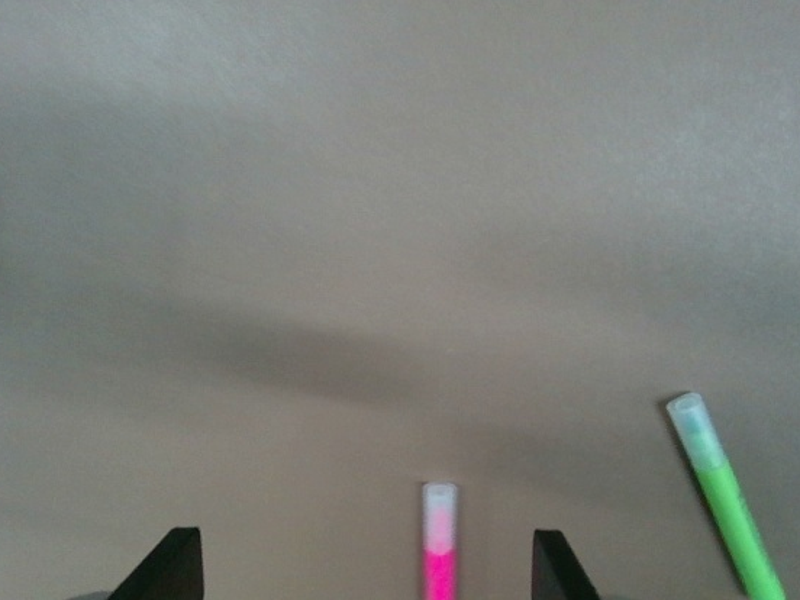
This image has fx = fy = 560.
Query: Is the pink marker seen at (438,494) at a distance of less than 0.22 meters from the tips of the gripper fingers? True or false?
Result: true
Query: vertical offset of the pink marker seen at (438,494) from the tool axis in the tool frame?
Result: down 0.022 meters
